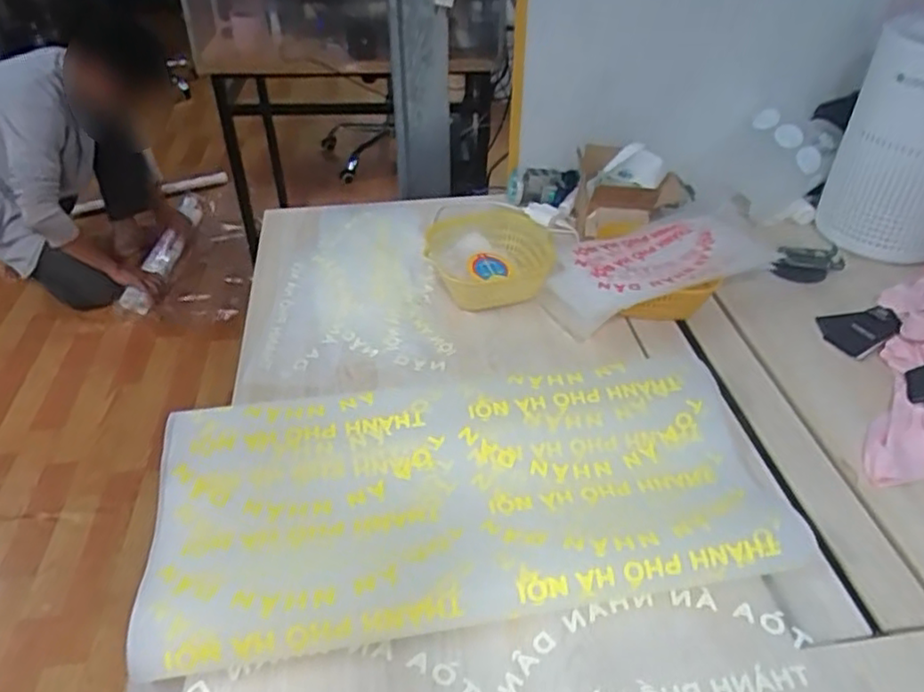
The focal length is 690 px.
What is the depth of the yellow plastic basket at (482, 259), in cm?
100.3
